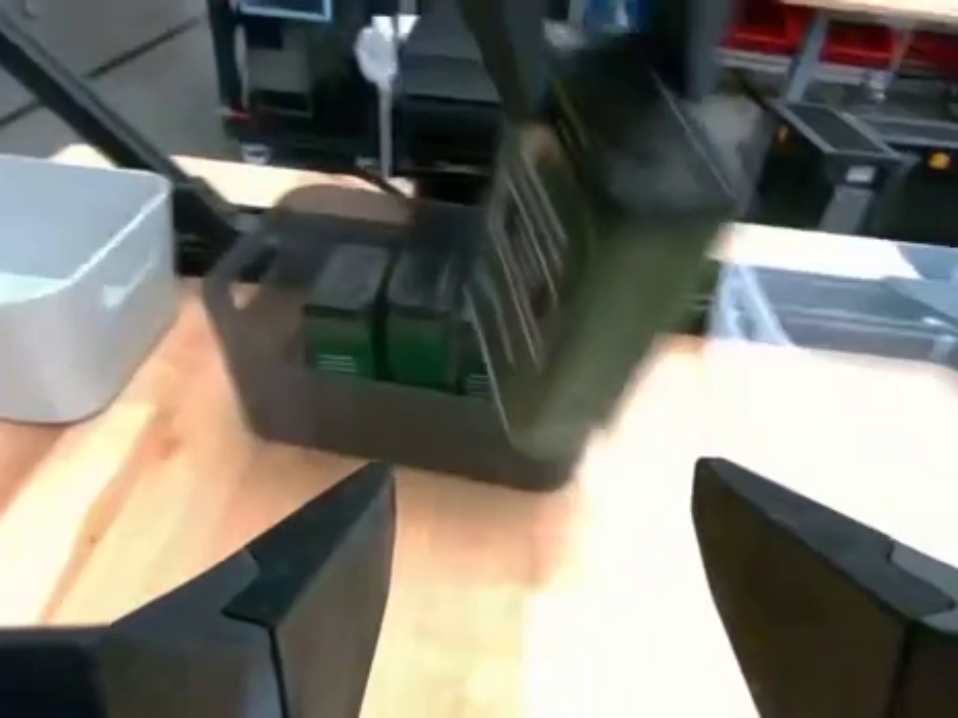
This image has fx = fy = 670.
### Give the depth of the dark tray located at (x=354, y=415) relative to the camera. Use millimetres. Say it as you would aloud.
Three hundred fifteen millimetres.

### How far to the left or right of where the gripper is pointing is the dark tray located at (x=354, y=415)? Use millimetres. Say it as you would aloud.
Left by sixty-seven millimetres.

